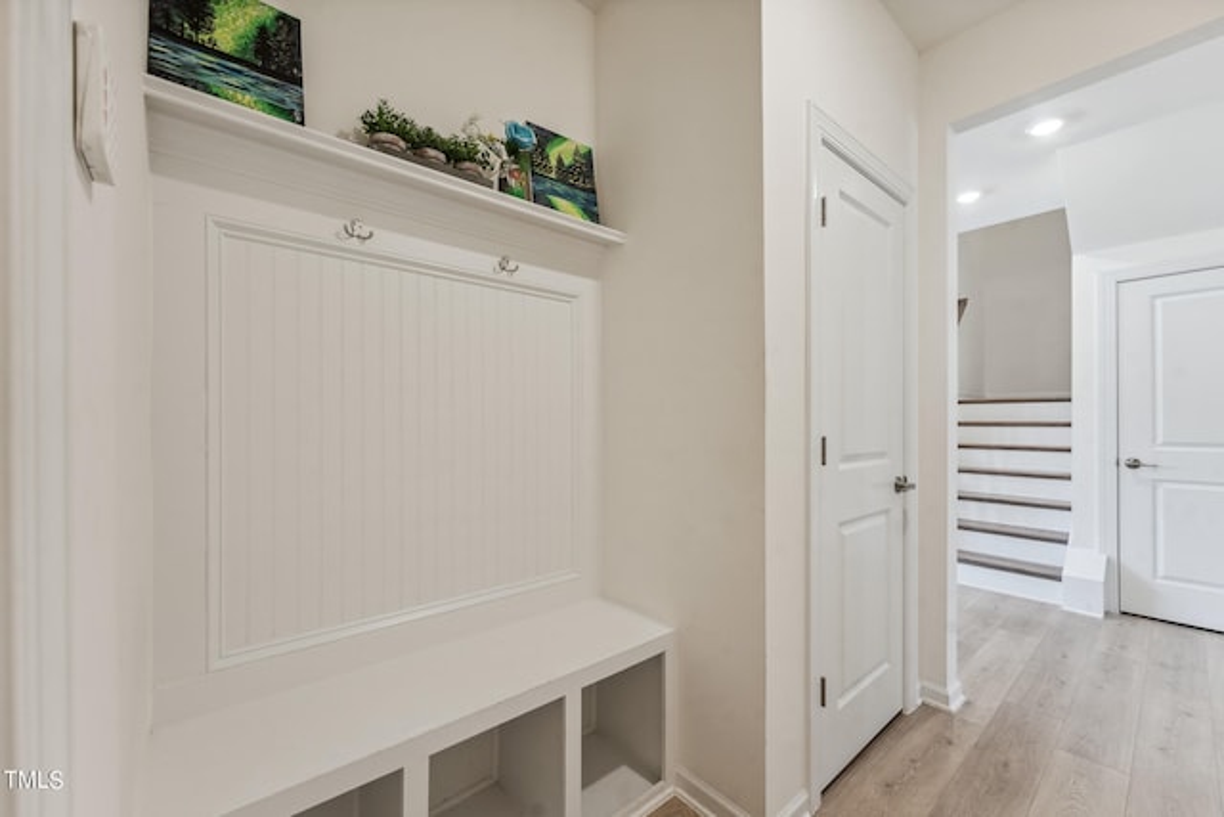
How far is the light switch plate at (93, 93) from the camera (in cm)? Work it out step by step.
Edge pixels: (88, 22), (95, 183)
True span ≈ 15.6 cm
Span in the image = √((95 − 88)² + (183 − 22)²) = 161 px
Focal length ≈ 520 px
Distance = focal length × true span ÷ span in the image = 520 × 15.6 ÷ 161 = 50.4 cm
